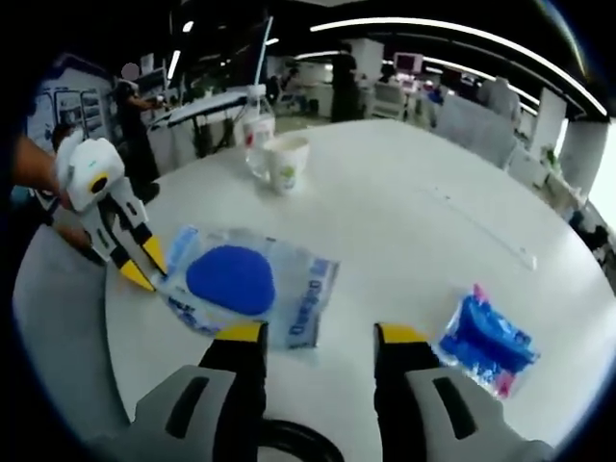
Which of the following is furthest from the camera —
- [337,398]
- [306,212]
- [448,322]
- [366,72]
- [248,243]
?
[366,72]

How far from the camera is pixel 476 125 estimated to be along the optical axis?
2.379 feet

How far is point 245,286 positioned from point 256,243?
0.225 feet

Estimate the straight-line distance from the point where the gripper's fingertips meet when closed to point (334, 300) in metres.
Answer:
0.069

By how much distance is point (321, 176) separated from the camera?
1.227 ft

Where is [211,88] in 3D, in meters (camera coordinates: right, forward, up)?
(-1.522, 2.073, 2.098)

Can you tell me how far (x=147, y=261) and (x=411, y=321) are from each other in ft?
1.126

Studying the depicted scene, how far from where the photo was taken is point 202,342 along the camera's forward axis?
0.504 ft

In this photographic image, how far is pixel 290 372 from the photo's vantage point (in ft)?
0.469

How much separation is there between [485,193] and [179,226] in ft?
2.144

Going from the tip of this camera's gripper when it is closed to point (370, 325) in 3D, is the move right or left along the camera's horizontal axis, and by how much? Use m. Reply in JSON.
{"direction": "right", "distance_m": 0.039}

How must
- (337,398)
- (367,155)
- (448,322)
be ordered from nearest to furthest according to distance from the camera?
1. (337,398)
2. (448,322)
3. (367,155)

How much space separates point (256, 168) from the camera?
36.0cm

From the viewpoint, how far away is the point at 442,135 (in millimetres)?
892

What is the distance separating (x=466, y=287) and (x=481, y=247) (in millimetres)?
100

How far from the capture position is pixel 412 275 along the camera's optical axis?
8.51 inches

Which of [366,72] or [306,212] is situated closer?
[306,212]

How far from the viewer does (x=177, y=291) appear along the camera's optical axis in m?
0.190

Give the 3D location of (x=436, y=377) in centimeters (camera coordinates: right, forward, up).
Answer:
(4.5, 5.2, -5.4)

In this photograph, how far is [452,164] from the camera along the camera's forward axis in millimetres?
486

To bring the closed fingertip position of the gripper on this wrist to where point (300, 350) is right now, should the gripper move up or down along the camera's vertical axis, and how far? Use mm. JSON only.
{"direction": "down", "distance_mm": 47}

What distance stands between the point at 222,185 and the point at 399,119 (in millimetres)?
2864

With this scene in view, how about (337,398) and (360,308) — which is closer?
(337,398)

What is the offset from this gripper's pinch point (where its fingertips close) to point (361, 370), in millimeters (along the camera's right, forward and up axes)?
(26, 16, -61)

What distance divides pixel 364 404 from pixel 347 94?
3706 mm

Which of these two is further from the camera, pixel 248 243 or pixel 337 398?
pixel 248 243

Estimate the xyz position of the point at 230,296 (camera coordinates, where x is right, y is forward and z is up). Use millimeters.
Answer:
(-86, 184, -63)
